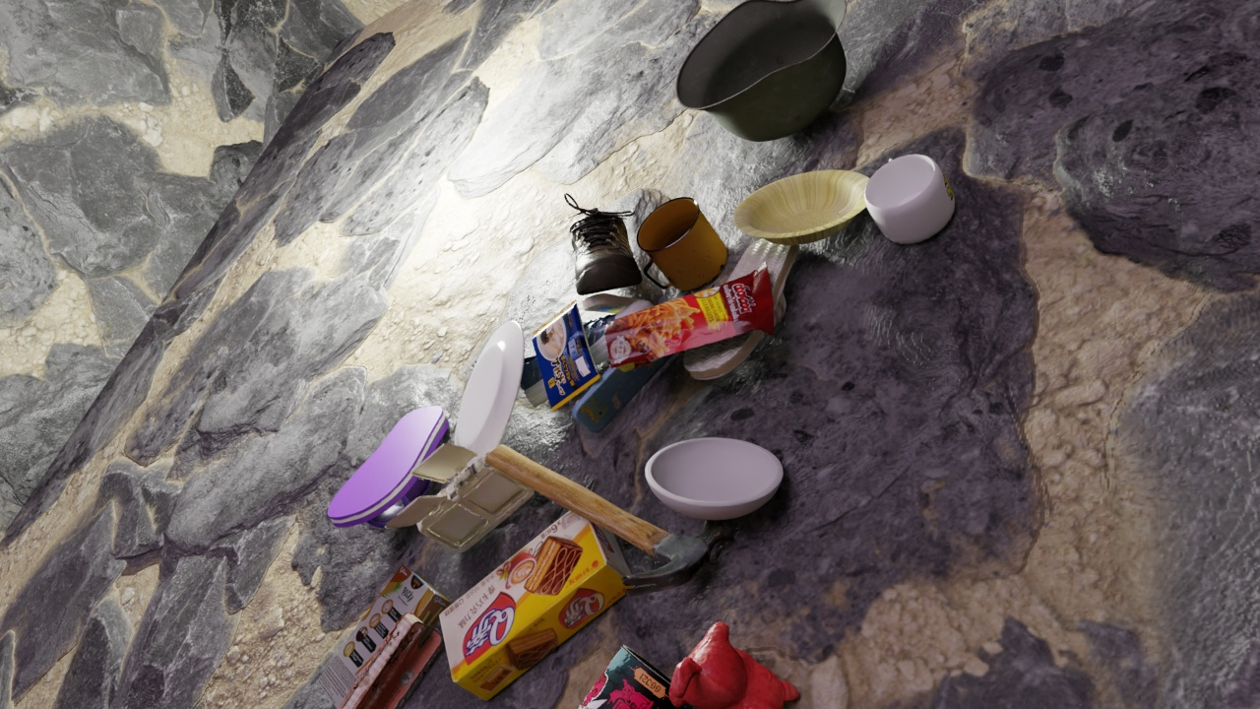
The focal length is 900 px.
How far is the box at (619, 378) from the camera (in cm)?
122.2
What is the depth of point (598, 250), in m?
1.250
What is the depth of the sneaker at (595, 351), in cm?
127.8
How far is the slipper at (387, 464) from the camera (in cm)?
137.1
